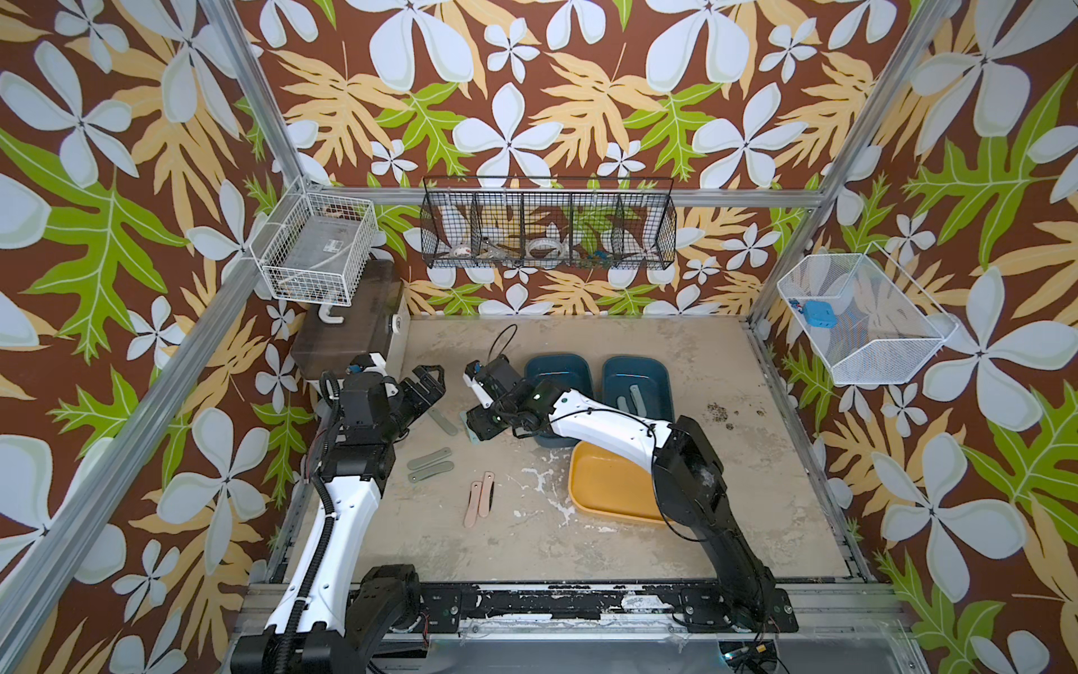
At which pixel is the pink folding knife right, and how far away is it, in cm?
(486, 499), 88.7 cm
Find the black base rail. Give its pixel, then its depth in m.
(575, 607), 0.762 m
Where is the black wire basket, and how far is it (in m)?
(453, 236), 1.019 m
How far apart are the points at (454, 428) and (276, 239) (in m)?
0.544
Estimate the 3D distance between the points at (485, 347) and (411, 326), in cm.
23.3
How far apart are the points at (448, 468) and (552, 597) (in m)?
0.344
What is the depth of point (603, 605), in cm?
76.6
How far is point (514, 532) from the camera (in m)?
0.845
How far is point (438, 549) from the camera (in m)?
0.825
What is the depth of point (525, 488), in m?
0.905
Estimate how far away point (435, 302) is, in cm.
123.7
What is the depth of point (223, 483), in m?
0.713
